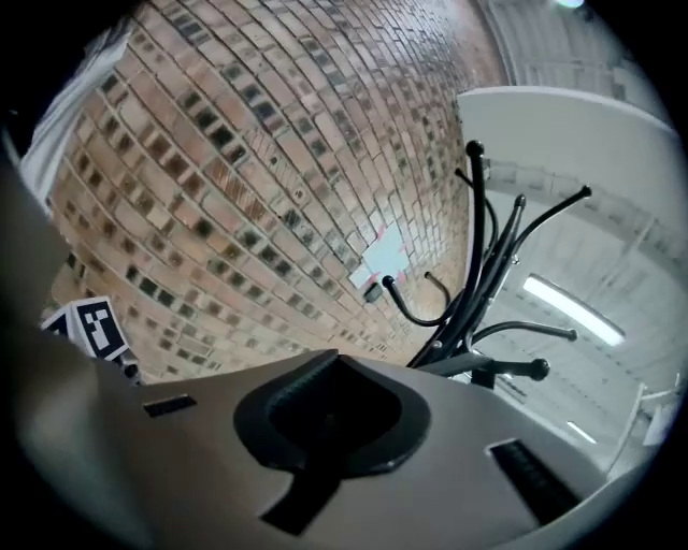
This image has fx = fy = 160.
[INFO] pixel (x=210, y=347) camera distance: 457 mm
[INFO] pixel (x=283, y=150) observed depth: 348 mm
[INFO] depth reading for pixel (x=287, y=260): 490 mm
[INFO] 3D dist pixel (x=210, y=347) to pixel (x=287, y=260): 430 mm
